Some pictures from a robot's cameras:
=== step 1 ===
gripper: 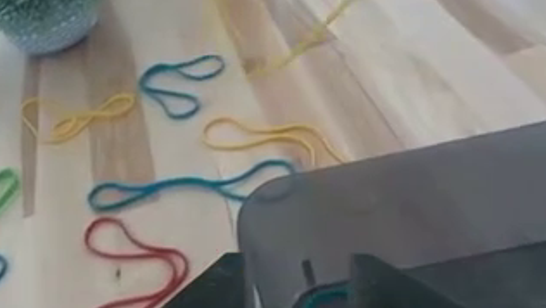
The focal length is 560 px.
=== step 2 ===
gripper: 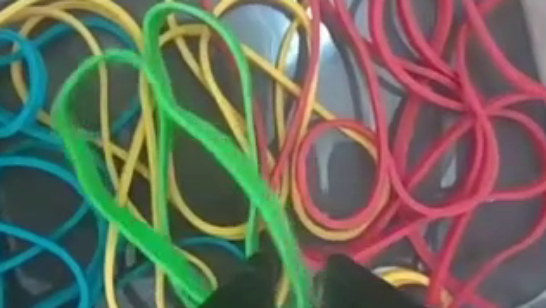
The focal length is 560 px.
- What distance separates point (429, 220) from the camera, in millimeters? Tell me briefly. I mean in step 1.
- It's 284 mm away.
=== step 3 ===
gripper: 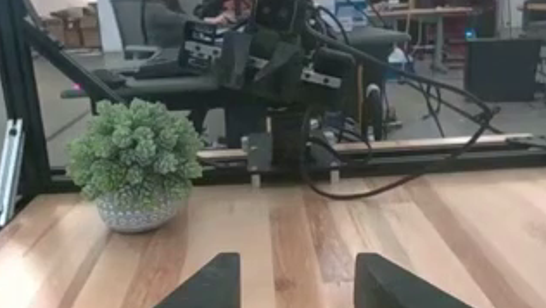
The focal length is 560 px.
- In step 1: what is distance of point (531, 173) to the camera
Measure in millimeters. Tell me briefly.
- Approximately 273 mm.
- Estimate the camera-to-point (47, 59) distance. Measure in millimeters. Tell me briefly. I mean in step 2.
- Estimated at 136 mm.
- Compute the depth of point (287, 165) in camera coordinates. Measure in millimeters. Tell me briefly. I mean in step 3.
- That's 772 mm.
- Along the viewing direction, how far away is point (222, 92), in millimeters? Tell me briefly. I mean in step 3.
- 1264 mm from the camera.
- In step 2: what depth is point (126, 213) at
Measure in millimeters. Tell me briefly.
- It's roughly 133 mm from the lens.
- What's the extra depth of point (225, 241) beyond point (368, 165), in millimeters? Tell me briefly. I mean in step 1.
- 87 mm farther.
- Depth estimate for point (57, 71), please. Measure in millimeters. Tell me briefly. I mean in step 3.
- It's 775 mm away.
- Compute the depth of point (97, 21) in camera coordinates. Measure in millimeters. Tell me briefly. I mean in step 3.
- Close to 4025 mm.
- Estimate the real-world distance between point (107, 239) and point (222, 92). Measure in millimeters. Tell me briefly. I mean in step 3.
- Somewhere around 697 mm.
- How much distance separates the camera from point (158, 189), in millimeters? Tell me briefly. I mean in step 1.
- About 385 mm from the camera.
